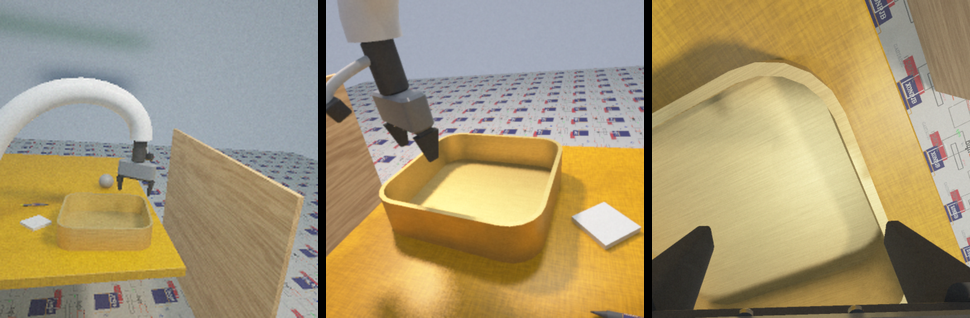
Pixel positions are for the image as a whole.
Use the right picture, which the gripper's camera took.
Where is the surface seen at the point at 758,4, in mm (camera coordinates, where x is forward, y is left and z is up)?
(173, 41, 120)

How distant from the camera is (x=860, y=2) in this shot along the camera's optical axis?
0.579 feet

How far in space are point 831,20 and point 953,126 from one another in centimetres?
91.3

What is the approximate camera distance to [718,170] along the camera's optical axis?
0.228 m

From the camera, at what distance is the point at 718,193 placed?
0.786 ft

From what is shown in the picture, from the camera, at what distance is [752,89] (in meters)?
0.196

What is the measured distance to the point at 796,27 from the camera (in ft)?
0.594

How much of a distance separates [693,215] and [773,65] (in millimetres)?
205

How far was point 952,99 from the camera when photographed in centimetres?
86.9

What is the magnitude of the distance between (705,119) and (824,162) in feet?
0.397

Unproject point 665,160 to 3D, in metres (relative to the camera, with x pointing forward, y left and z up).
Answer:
(0.220, 0.149, -0.002)

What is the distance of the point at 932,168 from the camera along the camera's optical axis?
3.249ft

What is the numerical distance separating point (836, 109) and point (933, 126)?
0.904 meters

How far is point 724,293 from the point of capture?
1.014 feet

